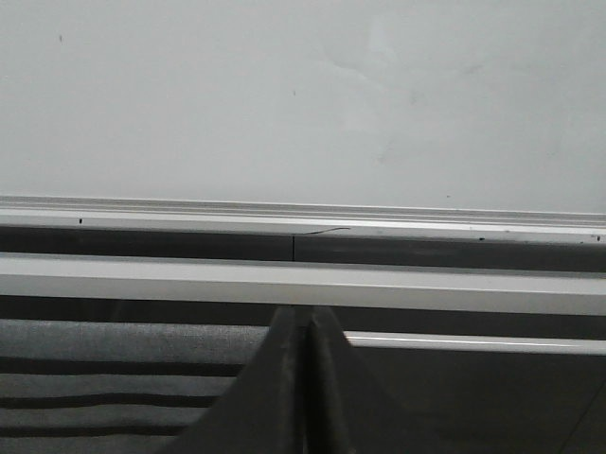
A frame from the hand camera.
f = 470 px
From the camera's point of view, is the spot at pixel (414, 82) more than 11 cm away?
Yes.

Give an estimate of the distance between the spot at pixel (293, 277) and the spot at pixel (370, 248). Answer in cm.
Approximately 5.1 cm.

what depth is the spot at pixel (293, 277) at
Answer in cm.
Approximately 27.8 cm.

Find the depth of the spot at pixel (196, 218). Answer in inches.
Approximately 9.8 in.

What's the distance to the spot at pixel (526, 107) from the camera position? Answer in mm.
Approximately 210 mm.

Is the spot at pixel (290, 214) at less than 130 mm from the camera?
No.

